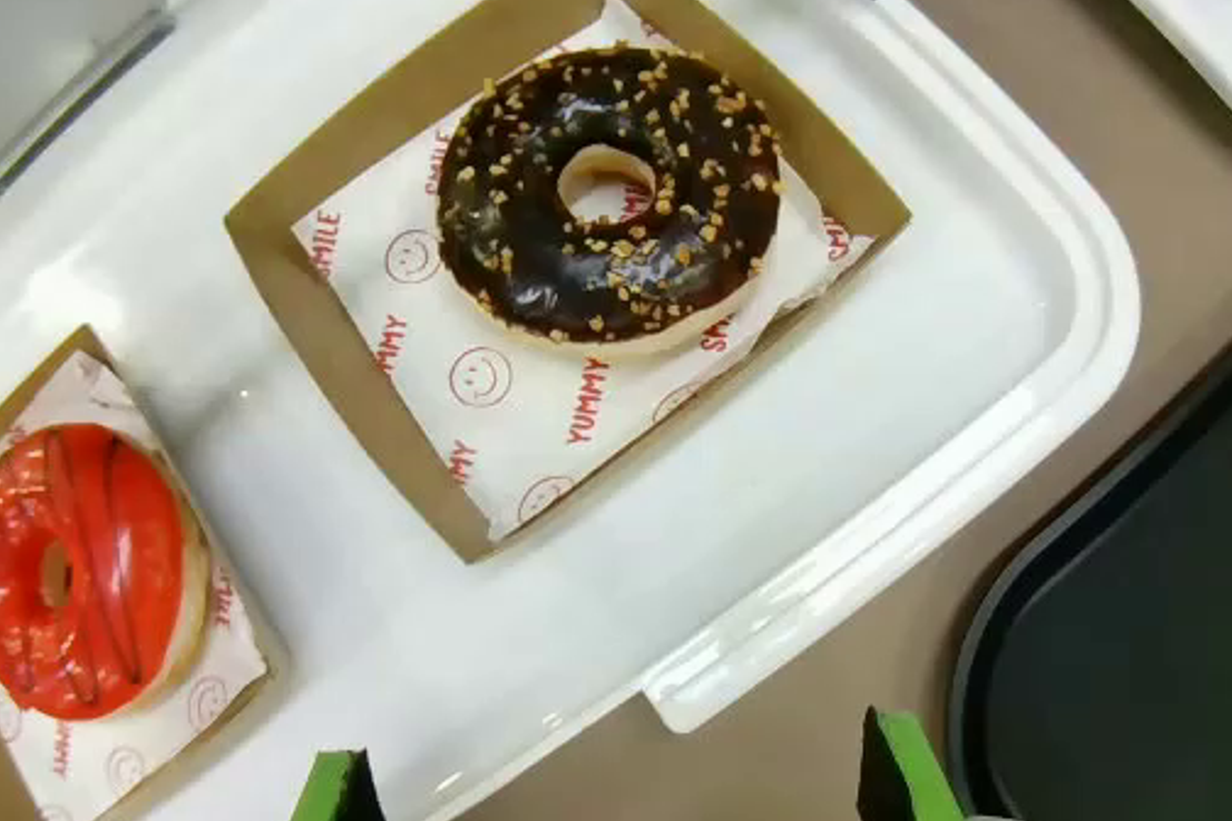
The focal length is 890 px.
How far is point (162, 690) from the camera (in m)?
0.248
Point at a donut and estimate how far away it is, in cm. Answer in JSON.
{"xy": [653, 116], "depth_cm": 22.0}
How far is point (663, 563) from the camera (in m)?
0.235
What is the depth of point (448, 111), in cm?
26.1
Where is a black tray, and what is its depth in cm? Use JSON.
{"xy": [1137, 700], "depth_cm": 20.5}
